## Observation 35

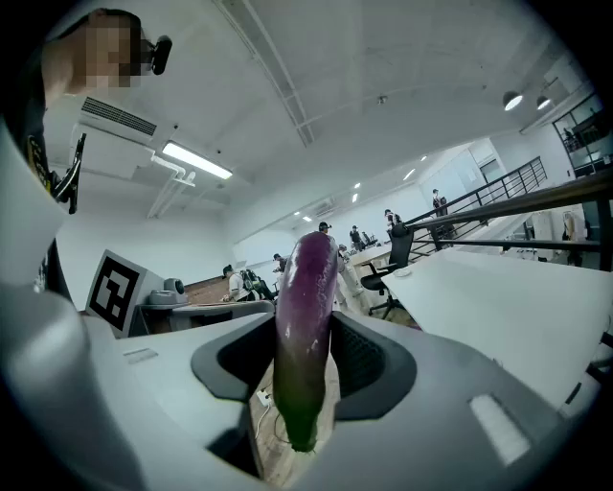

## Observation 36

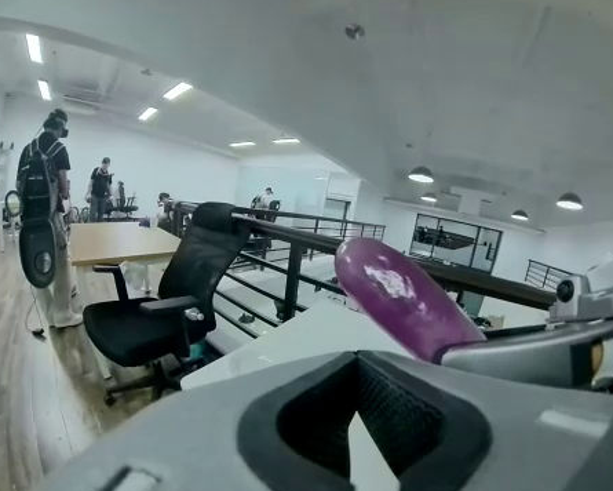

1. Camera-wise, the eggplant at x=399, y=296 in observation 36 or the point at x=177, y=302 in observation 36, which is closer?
the eggplant at x=399, y=296 in observation 36
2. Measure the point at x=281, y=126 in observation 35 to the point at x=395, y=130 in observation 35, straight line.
2.48 metres
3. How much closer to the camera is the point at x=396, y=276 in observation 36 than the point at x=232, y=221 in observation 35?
3.48 metres
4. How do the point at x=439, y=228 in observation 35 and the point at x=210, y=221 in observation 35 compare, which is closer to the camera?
the point at x=439, y=228 in observation 35
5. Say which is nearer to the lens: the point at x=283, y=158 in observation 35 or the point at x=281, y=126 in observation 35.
the point at x=281, y=126 in observation 35
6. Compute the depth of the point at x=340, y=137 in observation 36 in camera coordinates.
3.73 metres
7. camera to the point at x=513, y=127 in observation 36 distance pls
2.52 metres
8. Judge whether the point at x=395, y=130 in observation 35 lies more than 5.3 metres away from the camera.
nope
